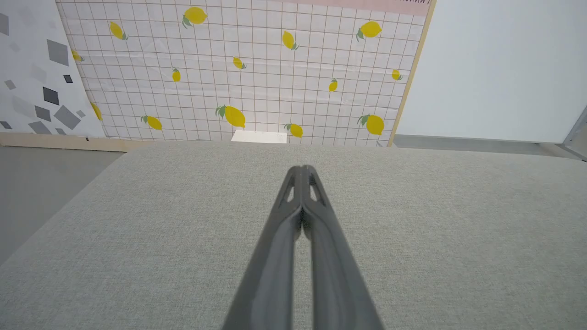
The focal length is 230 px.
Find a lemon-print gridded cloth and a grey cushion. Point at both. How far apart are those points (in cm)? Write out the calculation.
Lemon-print gridded cloth: at (302, 64), depth ≈ 76.5 cm
Grey cushion: at (463, 222), depth ≈ 27.5 cm
Gap across the image ≈ 43.4 cm
Depth gap = 76.5 - 27.5 = 49.0 cm
Straight-line distance = √(gap across the image² + depth gap²) = √(43.4² + 49.0²) = 65.5 cm
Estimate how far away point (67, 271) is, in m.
0.205
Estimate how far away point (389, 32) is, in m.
0.712
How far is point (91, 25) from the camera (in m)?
0.687
